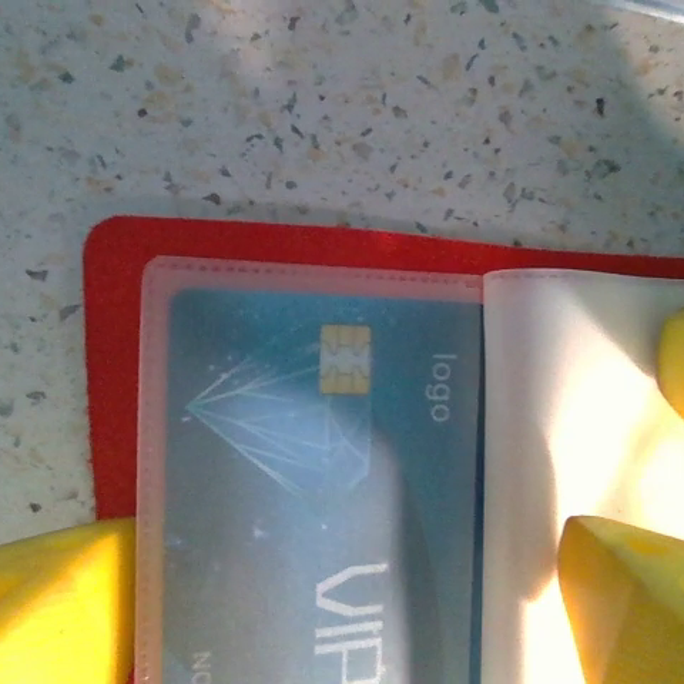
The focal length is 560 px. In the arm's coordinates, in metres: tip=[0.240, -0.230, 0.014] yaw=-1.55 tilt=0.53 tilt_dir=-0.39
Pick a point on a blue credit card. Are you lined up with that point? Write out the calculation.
Blue credit card: at (302, 485)
Spot straight below the gripper: (351, 543)
Gap right in the picture: about -0.009 m
Gap up in the picture: about 0.010 m
Picture right, in the arm's axes = (cos(yaw), sin(yaw)) = (cos(-1.55), sin(-1.55)) = (0.021, -1.000)
Picture up, in the arm's axes = (-sin(yaw), cos(yaw)) = (1.000, 0.021)
Move = gap right * picture right + gap up * picture up = -0.009 * (0.021, -1.000) + 0.010 * (1.000, 0.021) = (0.010, 0.009) m
New position = tip + move = (0.240, -0.230) + (0.010, 0.009) = (0.250, -0.221) m
Length of the move = sqrt(0.010^2 + 0.009^2) = 0.013 m
Lined up (within 0.02 m)? 0.013 < 0.02, so yes
